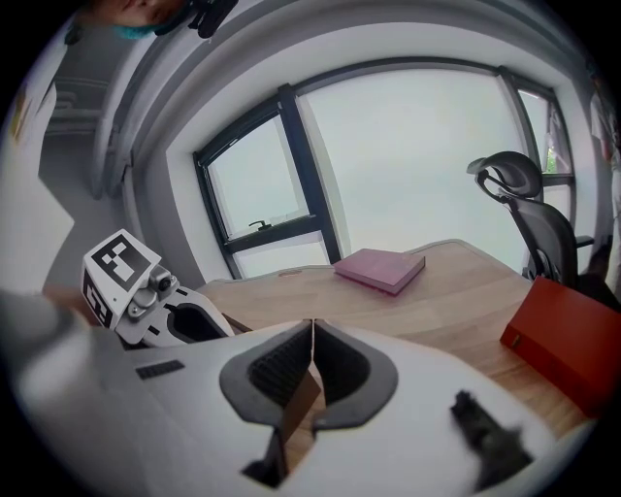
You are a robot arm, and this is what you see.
### Tell me the distance from the viewpoint to point <444, 241>. (in inches) Round it.
17 inches, roughly.

### Compare the depth of point <439, 290> and point <411, 327>; which is closer to the camera?
Closer: point <411, 327>

### Please tell me the depth of point <194, 254> as seen from the camera. (in inches) Round it.
It's roughly 36 inches from the lens.

### What depth does the camera see point <380, 256> at, in inches? Round it.
Roughly 17 inches from the viewpoint.

### what depth is point <288, 307> at
(in inches) Round it.
Looks like 15 inches.

### Estimate the camera's range to point <209, 129>. (in inches) Round it.
Around 30 inches.

### What's the as-the-crow-flies distance from point <444, 241> to point <411, 327>, in inches? Round it.
17 inches

### How far apart, point to point, are point <209, 129> and point <288, 307>, in inches? Round it.
~51 inches

